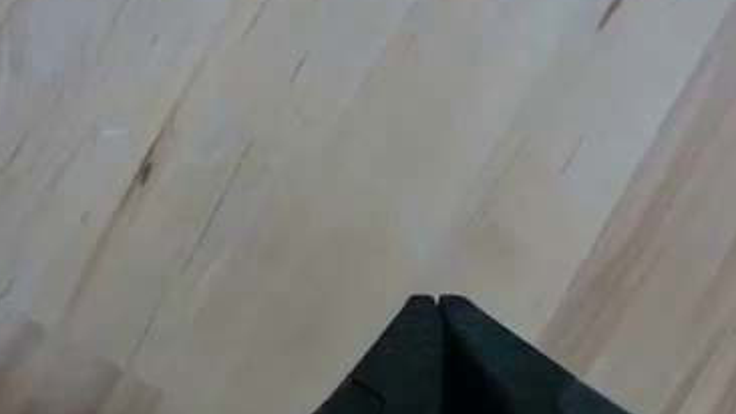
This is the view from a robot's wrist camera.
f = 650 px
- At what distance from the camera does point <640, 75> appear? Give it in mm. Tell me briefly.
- Maybe 207 mm.
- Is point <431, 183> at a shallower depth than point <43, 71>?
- no
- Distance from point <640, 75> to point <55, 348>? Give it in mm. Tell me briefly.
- About 190 mm.
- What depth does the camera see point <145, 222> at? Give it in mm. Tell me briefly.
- Looks like 174 mm.
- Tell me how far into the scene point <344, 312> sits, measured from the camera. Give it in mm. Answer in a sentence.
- It's 188 mm away.
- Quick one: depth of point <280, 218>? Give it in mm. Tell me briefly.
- About 182 mm from the camera.
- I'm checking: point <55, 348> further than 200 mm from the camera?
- no
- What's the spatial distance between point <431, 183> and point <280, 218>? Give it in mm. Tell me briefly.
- approx 45 mm
